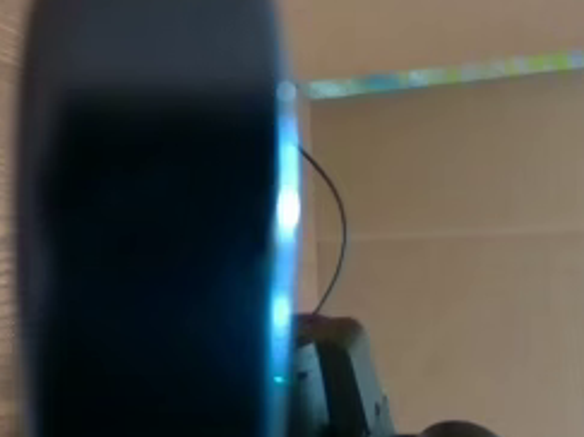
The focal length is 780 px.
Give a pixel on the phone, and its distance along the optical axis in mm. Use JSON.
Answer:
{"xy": [159, 186], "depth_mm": 47}

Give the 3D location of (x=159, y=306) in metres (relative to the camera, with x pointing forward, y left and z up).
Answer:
(0.049, 0.008, -0.006)

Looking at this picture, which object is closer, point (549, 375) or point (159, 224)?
point (159, 224)

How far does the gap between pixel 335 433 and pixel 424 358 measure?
71.9 cm

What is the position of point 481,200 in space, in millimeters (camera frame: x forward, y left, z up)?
(1132, -254, 28)

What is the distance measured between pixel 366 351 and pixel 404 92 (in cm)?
79.6

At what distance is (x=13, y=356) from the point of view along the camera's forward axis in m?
0.489

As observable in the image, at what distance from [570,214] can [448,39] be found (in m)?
0.290

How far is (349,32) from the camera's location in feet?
3.123

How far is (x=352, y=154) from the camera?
1198 mm

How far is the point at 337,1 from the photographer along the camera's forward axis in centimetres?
85.4

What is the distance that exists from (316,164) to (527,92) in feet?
1.022

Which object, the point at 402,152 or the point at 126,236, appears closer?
the point at 126,236

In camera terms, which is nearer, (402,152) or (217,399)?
(217,399)

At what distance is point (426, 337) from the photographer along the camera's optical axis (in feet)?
3.726

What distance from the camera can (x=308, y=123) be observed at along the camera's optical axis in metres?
1.226

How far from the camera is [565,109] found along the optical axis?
1112 mm

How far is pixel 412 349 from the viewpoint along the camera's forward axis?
3.740 feet
